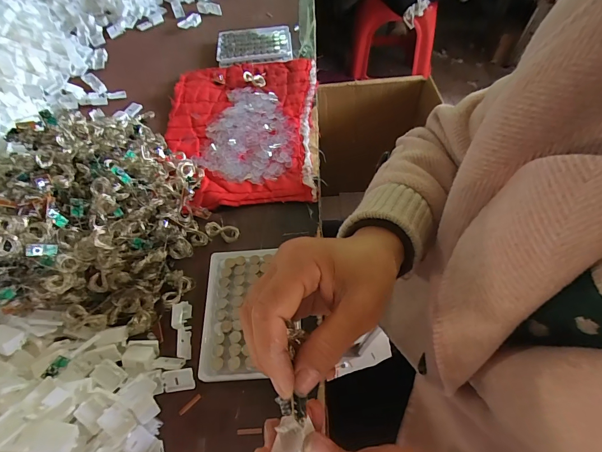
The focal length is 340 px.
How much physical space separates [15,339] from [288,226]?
0.894ft

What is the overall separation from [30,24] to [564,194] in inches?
32.17

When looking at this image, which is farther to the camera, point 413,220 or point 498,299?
point 413,220

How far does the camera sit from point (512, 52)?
5.391 feet

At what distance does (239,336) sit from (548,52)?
31.4 centimetres

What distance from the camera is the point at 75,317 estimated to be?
0.308m

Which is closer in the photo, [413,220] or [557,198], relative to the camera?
[557,198]

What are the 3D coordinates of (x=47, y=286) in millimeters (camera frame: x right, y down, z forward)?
(-216, 51, 287)

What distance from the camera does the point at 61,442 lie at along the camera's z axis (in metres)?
0.240

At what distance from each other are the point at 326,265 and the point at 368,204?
0.331 feet

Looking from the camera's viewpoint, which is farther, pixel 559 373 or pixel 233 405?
pixel 233 405

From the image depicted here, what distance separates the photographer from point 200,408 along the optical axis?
0.306 meters

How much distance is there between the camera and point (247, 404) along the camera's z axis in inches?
12.07

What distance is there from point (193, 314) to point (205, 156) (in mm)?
223

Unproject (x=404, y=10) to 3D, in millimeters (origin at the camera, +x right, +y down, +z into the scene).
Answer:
(356, -735, 1153)

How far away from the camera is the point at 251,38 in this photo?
1.994 ft

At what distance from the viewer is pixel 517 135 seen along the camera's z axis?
0.214 m

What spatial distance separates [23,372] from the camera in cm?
28.2

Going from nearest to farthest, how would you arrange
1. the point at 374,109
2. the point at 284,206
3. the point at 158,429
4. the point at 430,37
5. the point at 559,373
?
the point at 559,373
the point at 158,429
the point at 284,206
the point at 374,109
the point at 430,37

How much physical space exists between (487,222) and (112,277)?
327mm

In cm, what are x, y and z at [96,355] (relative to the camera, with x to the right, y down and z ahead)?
(-19.2, 12.1, 31.5)

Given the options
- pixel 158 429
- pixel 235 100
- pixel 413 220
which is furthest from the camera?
pixel 235 100

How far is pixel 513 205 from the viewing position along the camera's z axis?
20.0 centimetres
